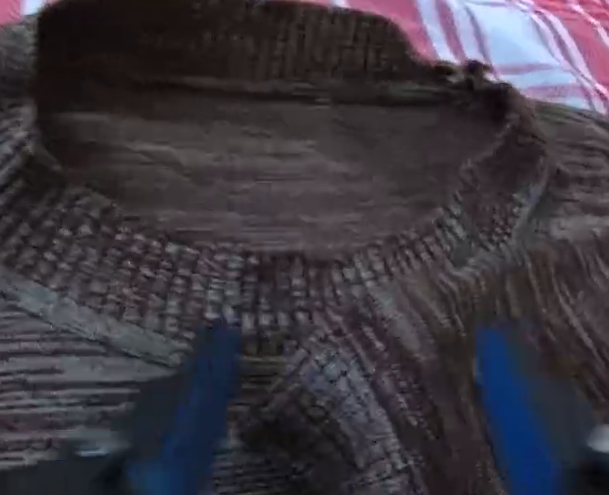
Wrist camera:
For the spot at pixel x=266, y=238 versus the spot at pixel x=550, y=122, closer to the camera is the spot at pixel x=266, y=238.
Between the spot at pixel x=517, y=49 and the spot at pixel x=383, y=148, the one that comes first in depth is the spot at pixel x=383, y=148.
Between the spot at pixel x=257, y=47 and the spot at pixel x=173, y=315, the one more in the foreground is the spot at pixel x=173, y=315.
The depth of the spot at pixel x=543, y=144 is 17.7 centimetres.
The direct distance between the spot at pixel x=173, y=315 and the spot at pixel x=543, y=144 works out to 13.3 centimetres.
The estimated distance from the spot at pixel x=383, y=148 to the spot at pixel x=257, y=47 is 5.1 centimetres.
